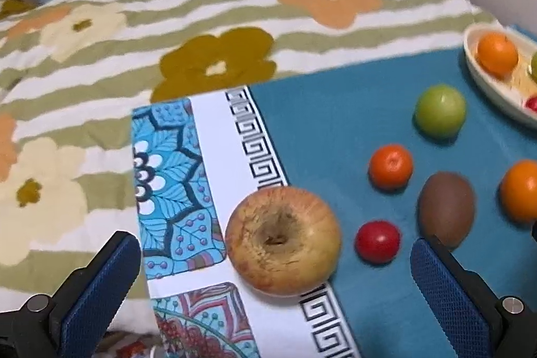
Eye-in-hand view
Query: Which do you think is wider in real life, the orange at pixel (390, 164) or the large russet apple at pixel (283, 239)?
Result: The large russet apple.
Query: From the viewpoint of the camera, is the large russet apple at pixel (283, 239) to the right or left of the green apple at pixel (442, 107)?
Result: Left.
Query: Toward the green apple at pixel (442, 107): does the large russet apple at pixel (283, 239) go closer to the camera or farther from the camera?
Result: Farther.
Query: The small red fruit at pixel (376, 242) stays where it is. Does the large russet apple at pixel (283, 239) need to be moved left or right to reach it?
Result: Right.
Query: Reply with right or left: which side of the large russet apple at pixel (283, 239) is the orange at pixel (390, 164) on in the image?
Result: Right.
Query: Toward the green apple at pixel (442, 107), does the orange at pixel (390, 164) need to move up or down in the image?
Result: Up.
